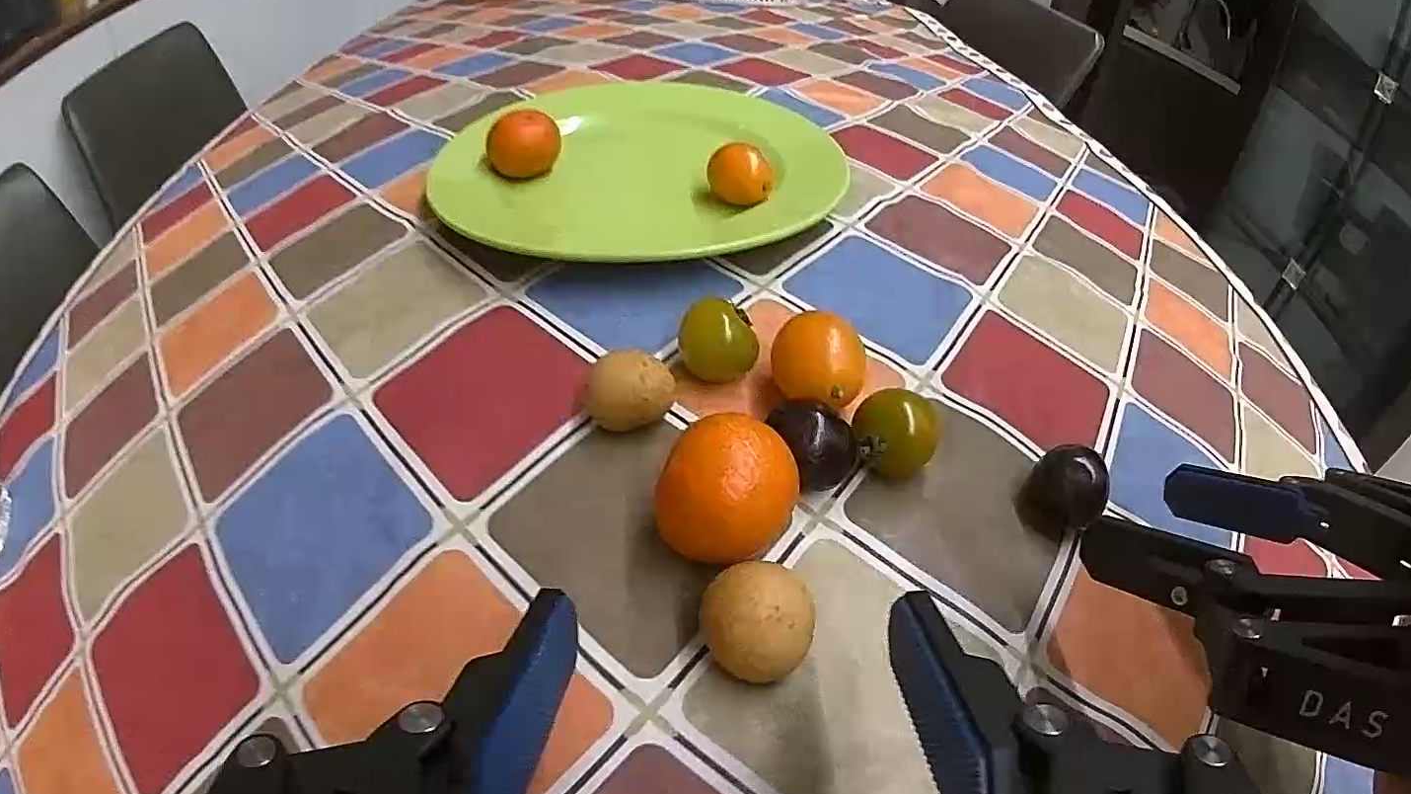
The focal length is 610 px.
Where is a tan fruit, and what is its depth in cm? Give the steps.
Position in the image: (757, 620)
Edge pixels: (700, 623), (815, 623)
Apparent size = 815 − 700 = 115 px
Real size ≈ 2.7 cm
Distance = focal length × real size ÷ apparent size = 610 × 2.7 ÷ 115 = 14.3 cm
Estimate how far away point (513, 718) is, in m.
0.081
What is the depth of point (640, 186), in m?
0.287
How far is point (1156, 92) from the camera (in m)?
1.493
